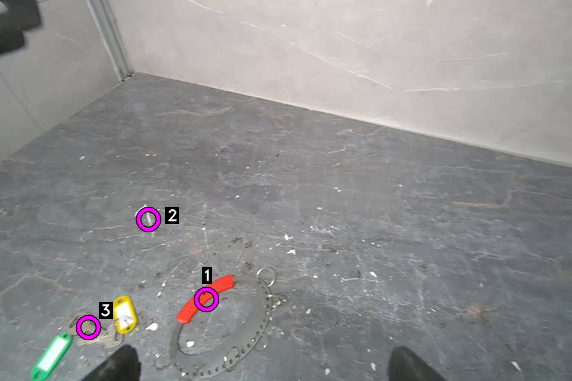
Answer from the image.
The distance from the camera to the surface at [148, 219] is 41.1 centimeters.
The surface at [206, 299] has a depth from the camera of 33.0 centimeters.
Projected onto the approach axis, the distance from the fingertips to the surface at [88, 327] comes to 16.0 centimeters.
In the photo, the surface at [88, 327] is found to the left of the gripper.
